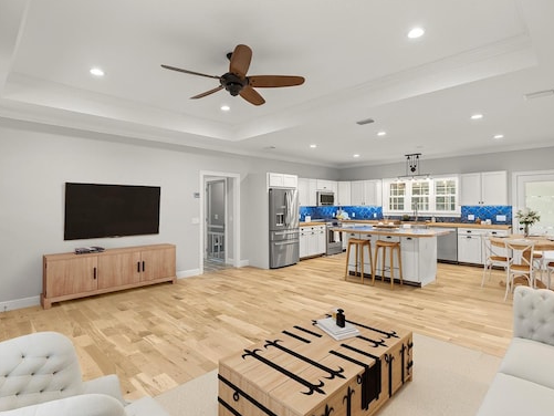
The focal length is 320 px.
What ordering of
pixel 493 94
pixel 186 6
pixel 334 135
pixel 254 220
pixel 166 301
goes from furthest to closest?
pixel 254 220, pixel 334 135, pixel 166 301, pixel 493 94, pixel 186 6

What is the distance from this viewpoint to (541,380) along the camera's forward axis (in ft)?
5.95

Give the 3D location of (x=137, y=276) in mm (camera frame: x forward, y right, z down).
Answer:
(5233, -2317, 1131)

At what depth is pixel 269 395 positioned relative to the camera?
1710mm

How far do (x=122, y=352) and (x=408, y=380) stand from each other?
2618mm

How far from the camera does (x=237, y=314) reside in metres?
4.12

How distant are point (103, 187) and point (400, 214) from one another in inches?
292

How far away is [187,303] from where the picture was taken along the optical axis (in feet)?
15.0

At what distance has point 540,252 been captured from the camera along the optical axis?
18.0 feet

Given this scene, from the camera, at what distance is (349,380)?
1.84 meters

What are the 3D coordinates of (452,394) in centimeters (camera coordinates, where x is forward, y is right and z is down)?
(239, 133, 141)

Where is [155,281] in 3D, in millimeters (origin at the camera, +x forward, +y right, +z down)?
(5456, -2109, 1275)

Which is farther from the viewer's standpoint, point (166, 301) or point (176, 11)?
point (166, 301)

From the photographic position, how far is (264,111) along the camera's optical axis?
5190 mm

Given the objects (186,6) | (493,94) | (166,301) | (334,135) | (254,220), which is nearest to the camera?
(186,6)

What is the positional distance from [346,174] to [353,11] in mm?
7993

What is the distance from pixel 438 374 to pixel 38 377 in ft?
9.19

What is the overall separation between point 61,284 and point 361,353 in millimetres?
4299

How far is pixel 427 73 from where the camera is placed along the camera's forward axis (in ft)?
11.8

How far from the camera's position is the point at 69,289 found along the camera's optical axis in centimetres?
452

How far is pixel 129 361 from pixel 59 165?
11.2ft

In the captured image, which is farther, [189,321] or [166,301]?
[166,301]

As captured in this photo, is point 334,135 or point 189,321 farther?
point 334,135
